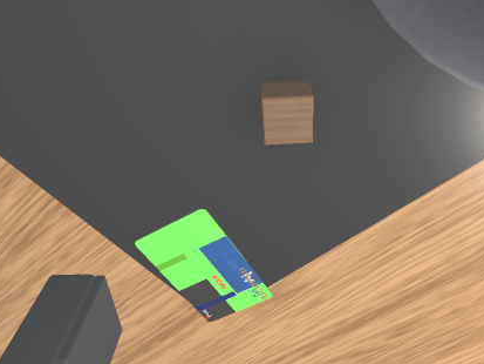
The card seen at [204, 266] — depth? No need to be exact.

27 centimeters

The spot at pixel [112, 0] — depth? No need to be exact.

19 centimeters

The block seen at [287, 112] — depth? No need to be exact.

19 centimeters

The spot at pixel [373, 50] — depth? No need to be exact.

20 centimeters

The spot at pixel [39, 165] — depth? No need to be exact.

24 centimeters

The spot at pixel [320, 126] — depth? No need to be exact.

22 centimeters

